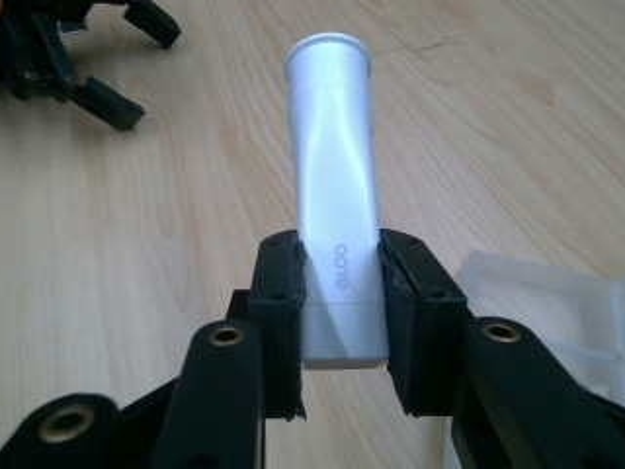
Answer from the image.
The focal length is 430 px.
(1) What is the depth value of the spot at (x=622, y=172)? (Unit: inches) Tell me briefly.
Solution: Estimated at 11.3 in.
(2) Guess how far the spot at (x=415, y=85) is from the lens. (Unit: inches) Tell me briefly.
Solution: 12.9 in or so.
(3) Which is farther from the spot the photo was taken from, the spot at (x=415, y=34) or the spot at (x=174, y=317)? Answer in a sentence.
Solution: The spot at (x=415, y=34) lies farther out.
